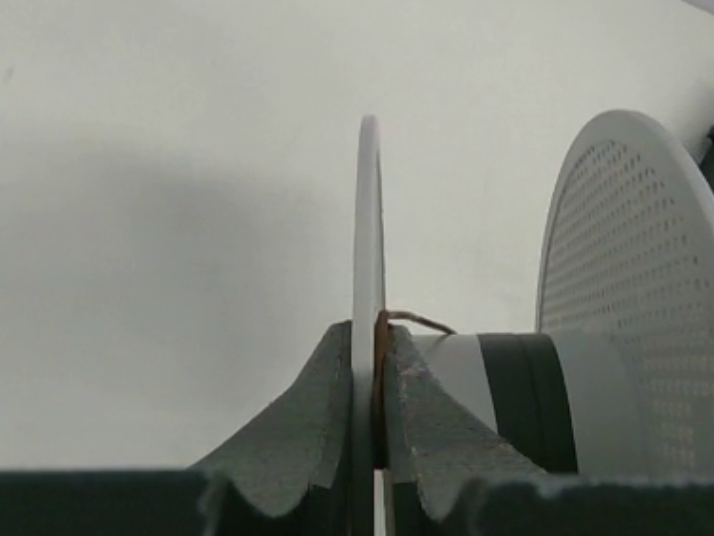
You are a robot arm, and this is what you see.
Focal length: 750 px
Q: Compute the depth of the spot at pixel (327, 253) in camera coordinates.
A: Measured from the camera, the spot at pixel (327, 253) is 463 mm away.
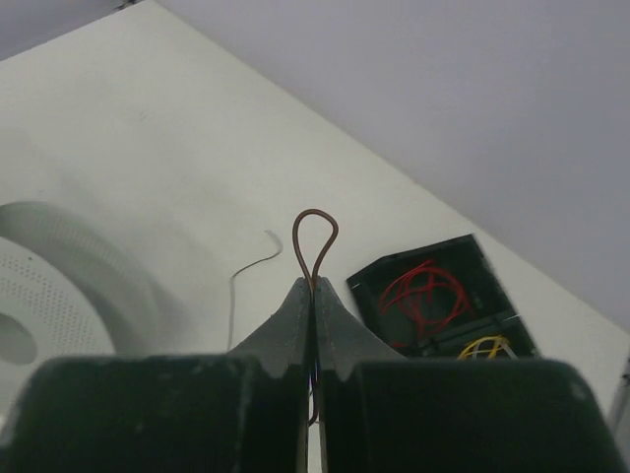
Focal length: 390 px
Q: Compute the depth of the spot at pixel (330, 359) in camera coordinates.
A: Measured from the camera, the spot at pixel (330, 359) is 73 mm away.
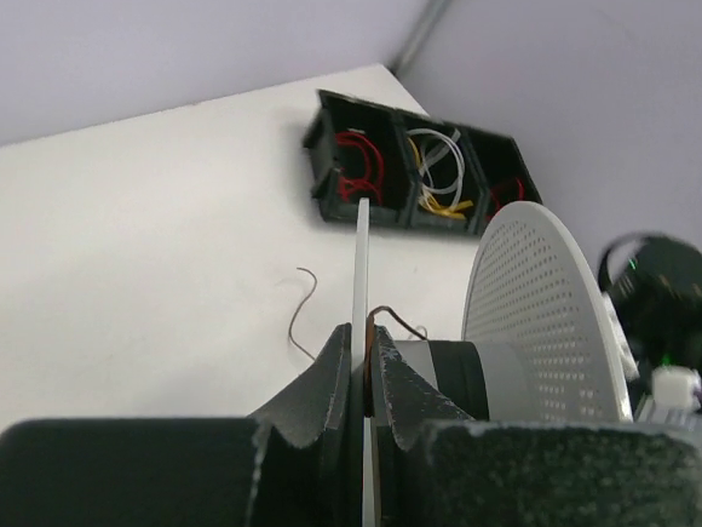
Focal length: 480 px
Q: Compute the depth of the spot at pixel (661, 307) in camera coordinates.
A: Measured from the camera, the spot at pixel (661, 307) is 317 mm away.
